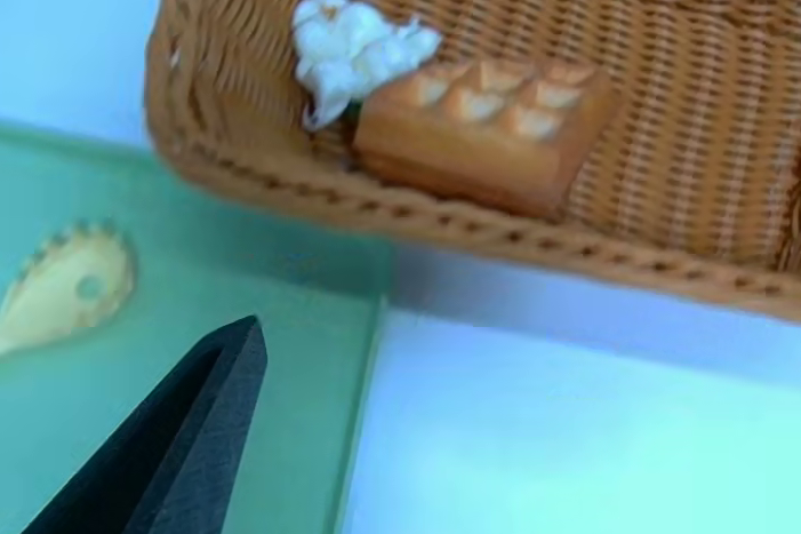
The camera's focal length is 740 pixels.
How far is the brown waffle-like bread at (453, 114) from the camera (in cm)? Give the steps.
Real size ≈ 8.6 cm
Opposite edges: (372, 93), (589, 150)
Size in pixels = √((589 - 372)² + (150 - 93)²) = 224 px
Depth = focal length · real size / size in pixels = 740 · 8.6 / 224 = 28.4 cm
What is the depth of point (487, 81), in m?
0.286
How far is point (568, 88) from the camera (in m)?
0.289
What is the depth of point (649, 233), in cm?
33.4
